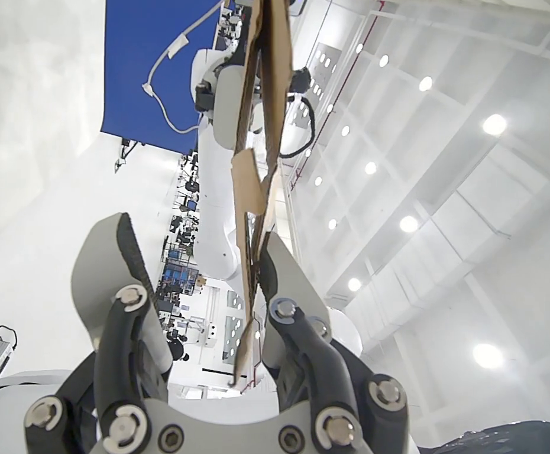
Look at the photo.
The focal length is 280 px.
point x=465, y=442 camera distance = 0.5 m
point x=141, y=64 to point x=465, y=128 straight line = 5.7 m
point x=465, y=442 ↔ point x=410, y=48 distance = 7.8 m
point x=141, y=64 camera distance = 0.9 m
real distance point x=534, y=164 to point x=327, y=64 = 5.4 m
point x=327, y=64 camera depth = 7.8 m
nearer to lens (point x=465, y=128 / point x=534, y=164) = point x=534, y=164
